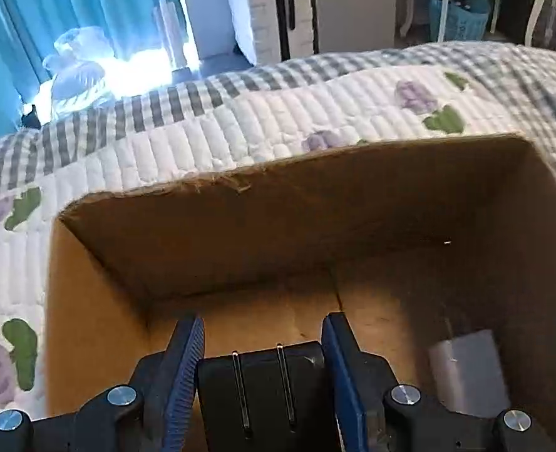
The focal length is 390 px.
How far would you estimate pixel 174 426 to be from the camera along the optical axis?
73 mm

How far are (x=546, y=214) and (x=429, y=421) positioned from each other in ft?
0.453

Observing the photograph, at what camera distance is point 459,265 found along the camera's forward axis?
0.234 metres

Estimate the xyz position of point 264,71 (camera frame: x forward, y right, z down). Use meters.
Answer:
(0.355, -0.012, -0.150)

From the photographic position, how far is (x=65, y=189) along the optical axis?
277 millimetres

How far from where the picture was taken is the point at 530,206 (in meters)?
0.163

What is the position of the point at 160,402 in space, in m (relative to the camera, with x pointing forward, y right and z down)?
(0.074, -0.025, 0.038)

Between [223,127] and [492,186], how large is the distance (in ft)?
0.667

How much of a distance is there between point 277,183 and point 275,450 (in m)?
0.098

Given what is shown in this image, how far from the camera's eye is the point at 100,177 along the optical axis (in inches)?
10.99

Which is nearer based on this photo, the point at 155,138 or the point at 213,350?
the point at 213,350

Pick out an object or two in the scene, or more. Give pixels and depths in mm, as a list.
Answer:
- open box (212, 197): 146 mm
- black charger (267, 412): 91 mm

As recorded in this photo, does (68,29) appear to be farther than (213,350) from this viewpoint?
Yes

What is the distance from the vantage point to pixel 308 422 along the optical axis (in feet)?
0.302

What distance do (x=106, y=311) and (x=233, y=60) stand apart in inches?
74.07

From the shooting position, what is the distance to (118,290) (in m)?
0.174

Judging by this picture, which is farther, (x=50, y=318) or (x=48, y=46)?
(x=48, y=46)

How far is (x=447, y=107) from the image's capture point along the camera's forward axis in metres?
0.313
